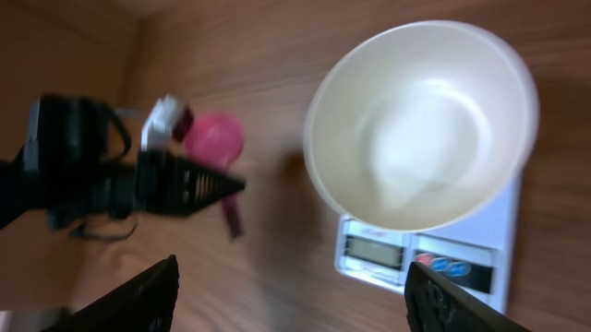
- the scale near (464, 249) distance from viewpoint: 26.0 cm
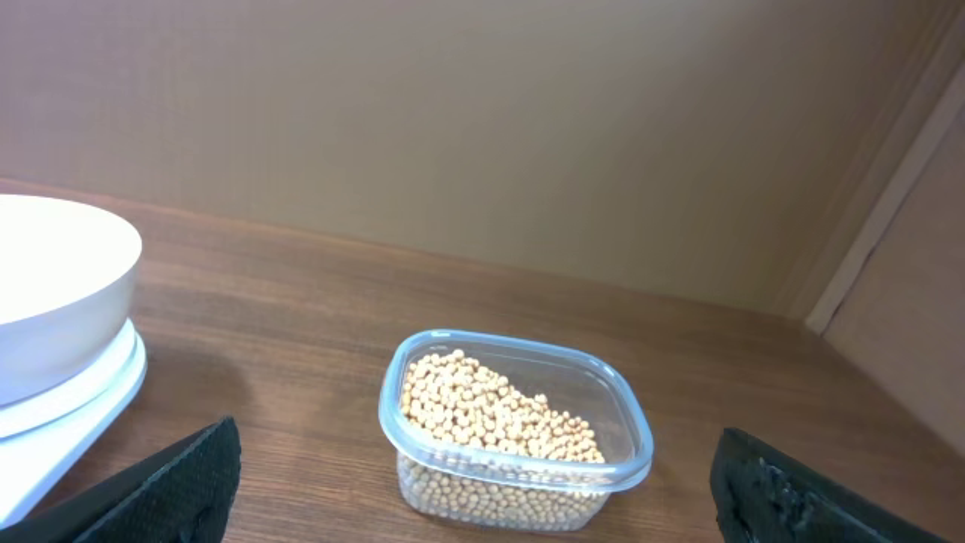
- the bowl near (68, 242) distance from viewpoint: 33.1 cm
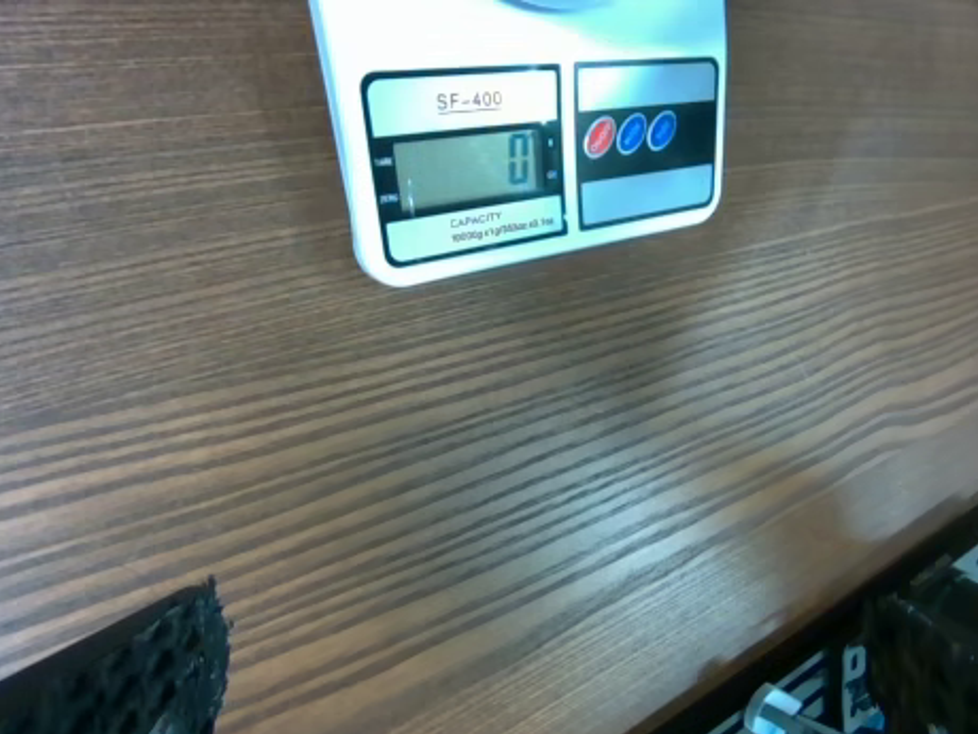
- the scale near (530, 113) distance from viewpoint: 22.0 cm
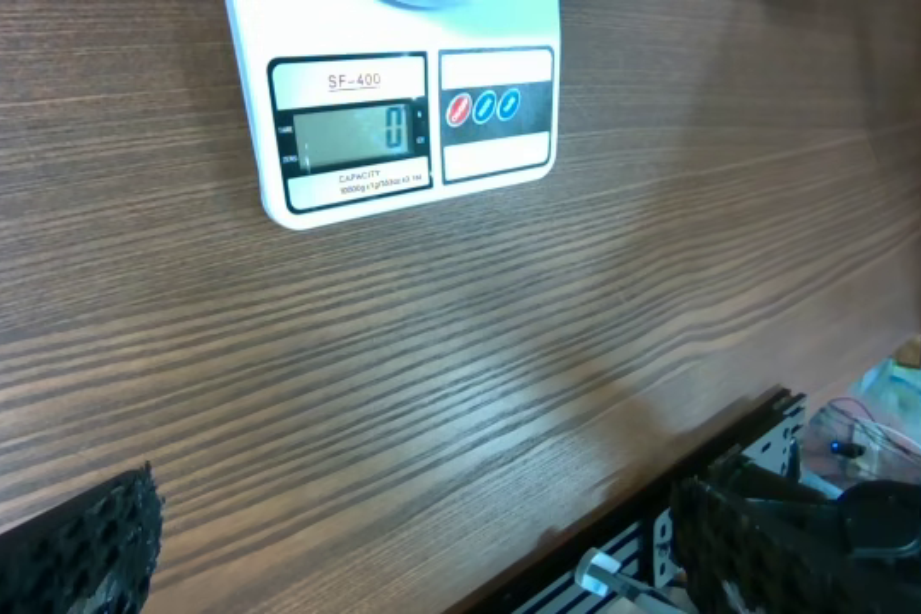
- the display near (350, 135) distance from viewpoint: 21.3 cm
